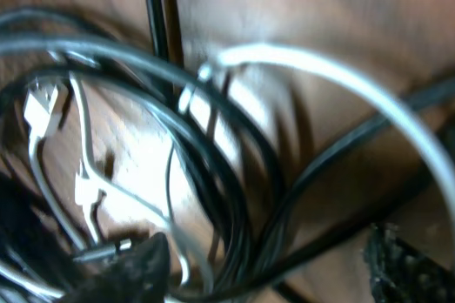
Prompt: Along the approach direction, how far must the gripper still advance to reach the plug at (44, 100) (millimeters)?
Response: 40 mm.

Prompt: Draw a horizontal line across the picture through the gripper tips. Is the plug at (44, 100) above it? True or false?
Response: True.

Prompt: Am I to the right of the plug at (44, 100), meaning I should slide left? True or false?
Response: True.

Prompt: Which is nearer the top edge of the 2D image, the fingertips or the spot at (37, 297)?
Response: The fingertips.

